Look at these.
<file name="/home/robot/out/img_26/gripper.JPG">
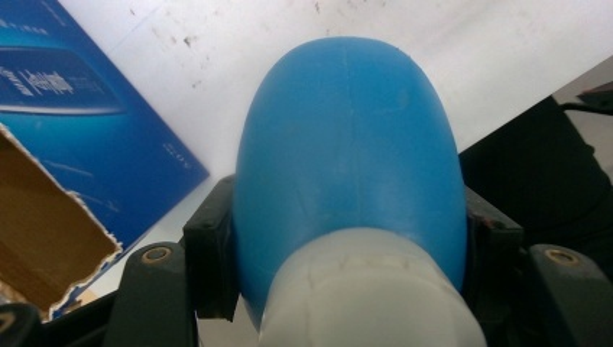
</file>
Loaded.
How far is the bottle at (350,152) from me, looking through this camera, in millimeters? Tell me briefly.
74 mm, roughly.

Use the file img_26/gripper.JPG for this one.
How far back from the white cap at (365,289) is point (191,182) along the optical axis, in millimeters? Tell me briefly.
268 mm farther.

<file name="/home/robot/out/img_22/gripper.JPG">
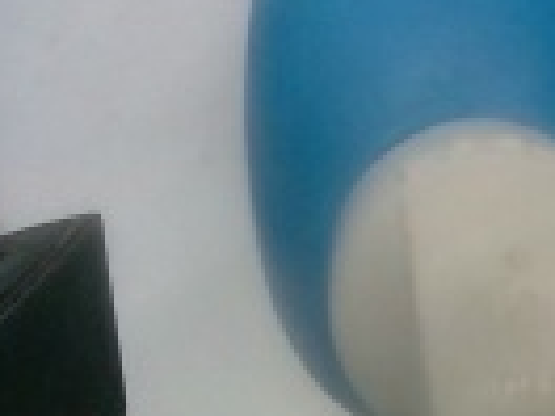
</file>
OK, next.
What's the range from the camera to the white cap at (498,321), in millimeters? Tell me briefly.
Close to 84 mm.

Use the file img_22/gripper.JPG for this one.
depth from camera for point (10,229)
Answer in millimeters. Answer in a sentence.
I'd estimate 306 mm.

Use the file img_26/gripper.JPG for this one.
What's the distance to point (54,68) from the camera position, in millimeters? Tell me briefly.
Close to 236 mm.

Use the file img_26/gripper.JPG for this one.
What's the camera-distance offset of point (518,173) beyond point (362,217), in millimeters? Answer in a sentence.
It's 374 mm deeper.

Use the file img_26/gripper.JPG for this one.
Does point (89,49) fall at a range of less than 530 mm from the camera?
Yes.

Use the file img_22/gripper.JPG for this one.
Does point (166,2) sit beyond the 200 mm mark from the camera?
Yes.

